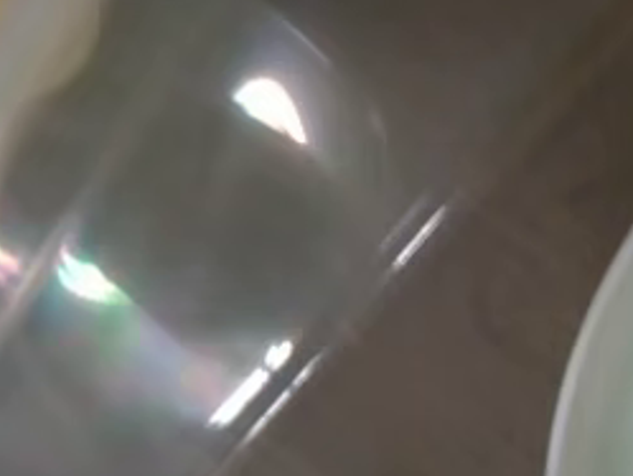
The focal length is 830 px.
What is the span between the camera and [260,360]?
0.597 ft

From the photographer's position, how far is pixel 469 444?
15.9cm

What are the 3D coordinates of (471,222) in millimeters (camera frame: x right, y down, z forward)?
(30, -3, 157)

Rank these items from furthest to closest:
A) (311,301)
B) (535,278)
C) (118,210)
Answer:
(118,210)
(311,301)
(535,278)

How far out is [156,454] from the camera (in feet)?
0.65

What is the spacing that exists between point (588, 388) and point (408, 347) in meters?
0.04

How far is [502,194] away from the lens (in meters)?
0.15

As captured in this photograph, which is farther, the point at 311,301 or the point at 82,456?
the point at 82,456

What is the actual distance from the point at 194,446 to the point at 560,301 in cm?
9.3

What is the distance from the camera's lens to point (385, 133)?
0.17 meters

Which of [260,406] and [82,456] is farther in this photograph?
[82,456]

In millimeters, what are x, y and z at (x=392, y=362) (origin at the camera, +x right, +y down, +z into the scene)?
(16, 25, 166)

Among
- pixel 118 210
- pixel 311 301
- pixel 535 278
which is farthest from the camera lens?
pixel 118 210

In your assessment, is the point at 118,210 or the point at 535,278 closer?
the point at 535,278

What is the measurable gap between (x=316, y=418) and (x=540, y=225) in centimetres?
6.4

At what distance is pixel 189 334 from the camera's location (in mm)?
191

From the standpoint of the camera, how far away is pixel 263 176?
0.590ft

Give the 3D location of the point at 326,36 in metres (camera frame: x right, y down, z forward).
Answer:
(0.003, -0.040, 0.171)

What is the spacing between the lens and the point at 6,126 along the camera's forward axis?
215 millimetres

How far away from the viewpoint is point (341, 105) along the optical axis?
170 mm

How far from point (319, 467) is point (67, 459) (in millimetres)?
72

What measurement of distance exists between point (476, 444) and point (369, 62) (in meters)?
0.08

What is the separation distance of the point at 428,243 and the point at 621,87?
0.05 meters
